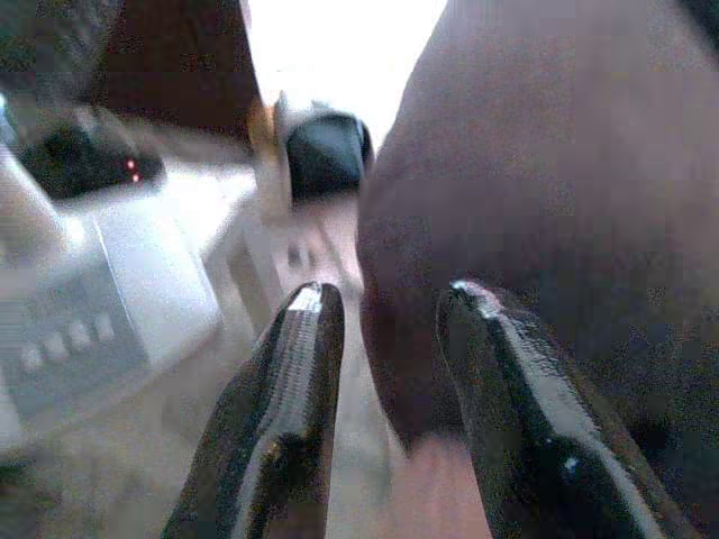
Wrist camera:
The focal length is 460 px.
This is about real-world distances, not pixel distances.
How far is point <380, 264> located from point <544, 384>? Approximately 16.4 cm
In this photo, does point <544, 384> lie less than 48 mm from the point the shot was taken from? No
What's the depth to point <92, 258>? Approximately 42.2 cm
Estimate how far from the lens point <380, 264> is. Approximately 22.5 cm
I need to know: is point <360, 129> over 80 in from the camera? No
